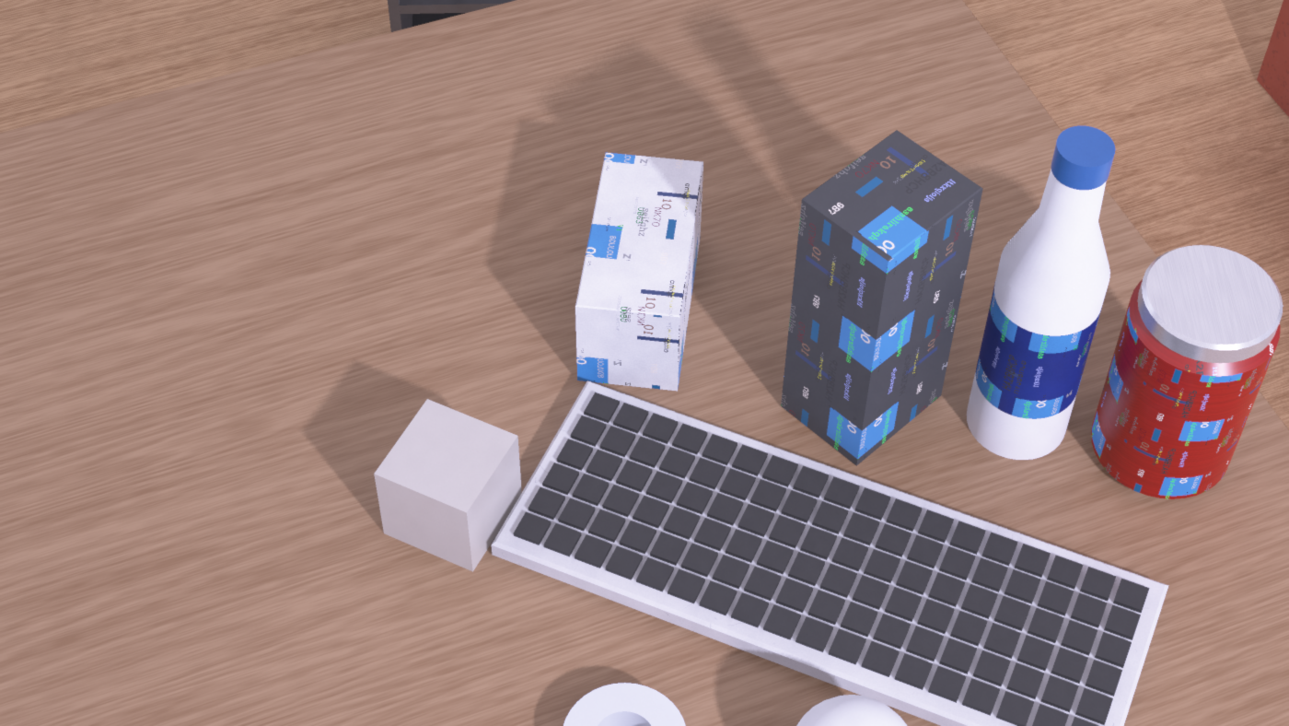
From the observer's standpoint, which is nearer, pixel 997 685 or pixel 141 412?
pixel 997 685

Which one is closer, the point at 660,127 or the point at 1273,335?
the point at 1273,335

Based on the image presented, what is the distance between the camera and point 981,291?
126.2cm

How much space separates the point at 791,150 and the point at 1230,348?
38.2 centimetres

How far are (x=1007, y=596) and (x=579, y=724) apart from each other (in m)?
0.250

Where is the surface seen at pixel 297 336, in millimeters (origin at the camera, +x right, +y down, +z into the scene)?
(-216, -16, 1234)

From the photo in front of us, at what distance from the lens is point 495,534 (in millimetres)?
1140

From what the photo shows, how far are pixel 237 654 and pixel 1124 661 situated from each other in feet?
1.588

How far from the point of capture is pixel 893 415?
117.0 cm

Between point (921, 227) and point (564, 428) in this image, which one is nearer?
point (921, 227)

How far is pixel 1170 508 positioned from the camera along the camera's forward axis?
3.798 ft

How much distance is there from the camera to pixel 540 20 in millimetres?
1421

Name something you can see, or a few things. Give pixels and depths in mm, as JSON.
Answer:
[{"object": "keyboard", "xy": [830, 571], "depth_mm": 1108}, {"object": "bottle", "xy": [1045, 307], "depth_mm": 1073}]

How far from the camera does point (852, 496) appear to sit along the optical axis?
1.140 metres

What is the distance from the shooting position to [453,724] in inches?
41.91

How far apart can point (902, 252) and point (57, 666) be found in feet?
1.674

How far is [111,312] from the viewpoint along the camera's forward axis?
1.244m

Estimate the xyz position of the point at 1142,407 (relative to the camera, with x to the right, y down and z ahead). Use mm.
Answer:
(278, 25, 1108)
